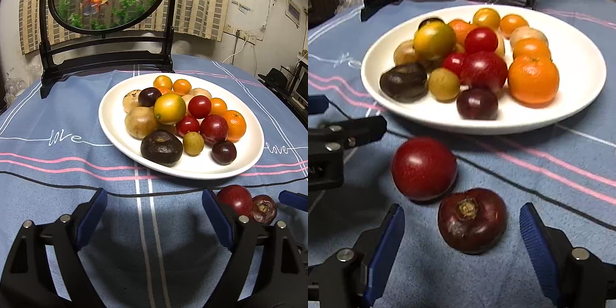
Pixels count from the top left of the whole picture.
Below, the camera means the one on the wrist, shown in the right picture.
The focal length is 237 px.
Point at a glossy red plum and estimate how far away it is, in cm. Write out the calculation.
Location: (424, 168)
Endpoints: (401, 144), (445, 193)
Apparent size = √((445 − 401)² + (193 − 144)²) = 66 px
Physical size ≈ 4.1 cm
Distance from the camera = focal length × physical size / apparent size = 237 × 4.1 / 66 = 14.7 cm
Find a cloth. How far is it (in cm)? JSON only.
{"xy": [602, 205], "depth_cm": 14.1}
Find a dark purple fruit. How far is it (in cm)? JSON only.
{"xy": [473, 220], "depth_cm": 12.8}
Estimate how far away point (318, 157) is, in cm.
8.9
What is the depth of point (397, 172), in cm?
14.2
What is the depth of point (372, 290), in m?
0.06
